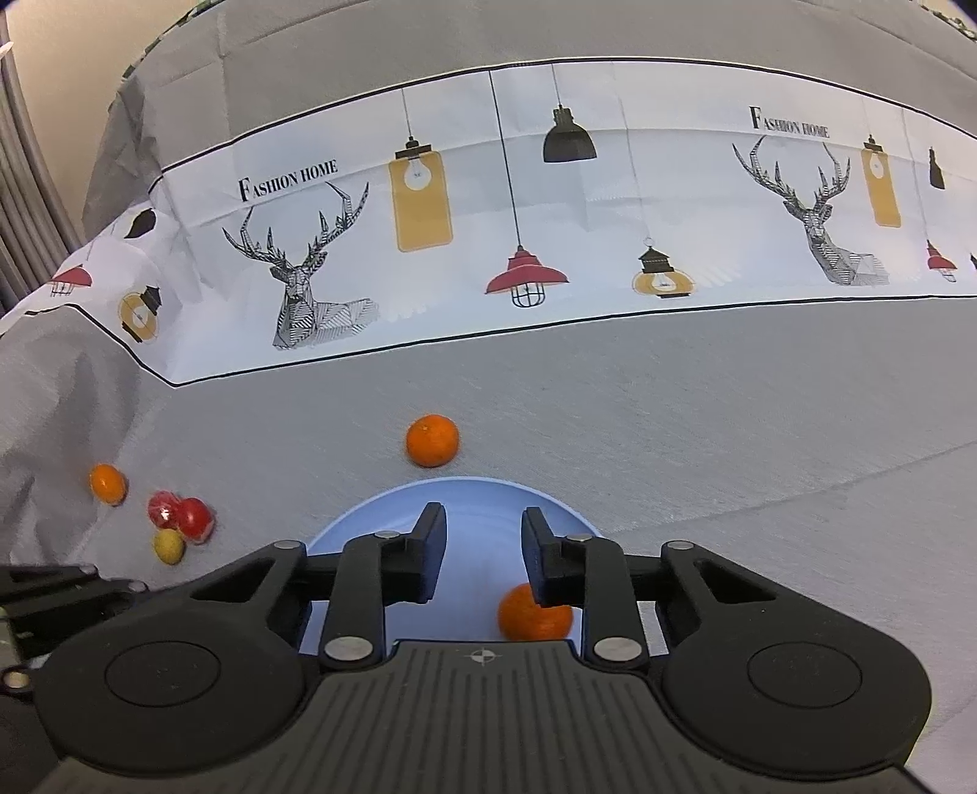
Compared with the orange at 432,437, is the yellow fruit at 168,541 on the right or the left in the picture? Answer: left
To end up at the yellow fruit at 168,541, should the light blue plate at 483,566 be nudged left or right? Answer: left
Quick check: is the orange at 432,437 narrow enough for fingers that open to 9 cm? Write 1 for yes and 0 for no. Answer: 1
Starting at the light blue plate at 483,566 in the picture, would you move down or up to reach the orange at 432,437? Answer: up
